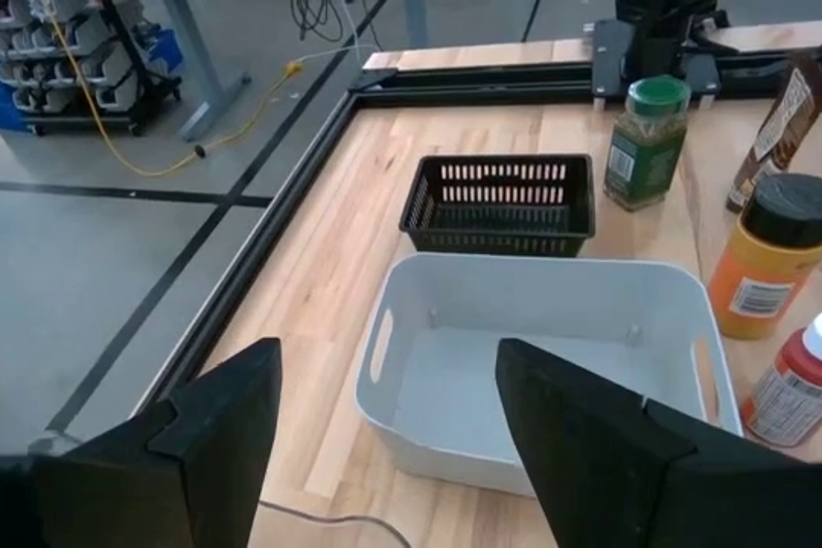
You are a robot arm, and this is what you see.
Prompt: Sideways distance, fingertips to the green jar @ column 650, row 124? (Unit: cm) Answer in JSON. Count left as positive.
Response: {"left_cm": -23.7}

